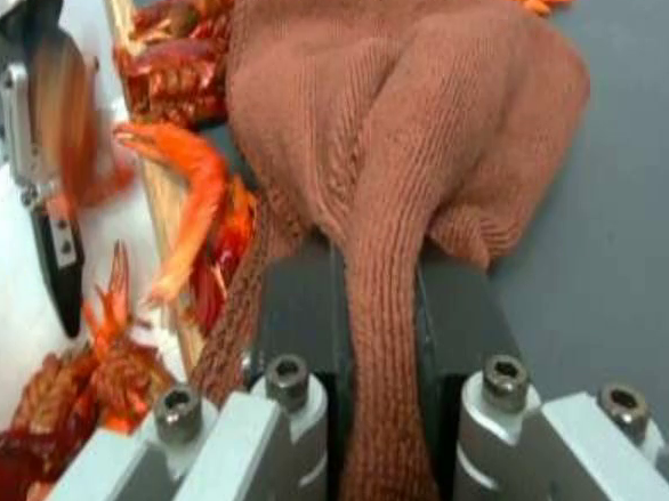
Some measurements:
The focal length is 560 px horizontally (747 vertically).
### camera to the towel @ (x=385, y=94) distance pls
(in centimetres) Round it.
Approximately 14 centimetres

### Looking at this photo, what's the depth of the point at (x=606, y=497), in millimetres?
Approximately 67 millimetres

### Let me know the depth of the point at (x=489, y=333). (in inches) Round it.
Approximately 4 inches

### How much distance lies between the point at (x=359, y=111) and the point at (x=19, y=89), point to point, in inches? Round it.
Approximately 8 inches

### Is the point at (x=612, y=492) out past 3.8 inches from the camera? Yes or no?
No

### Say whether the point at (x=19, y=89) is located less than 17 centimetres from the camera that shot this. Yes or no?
No

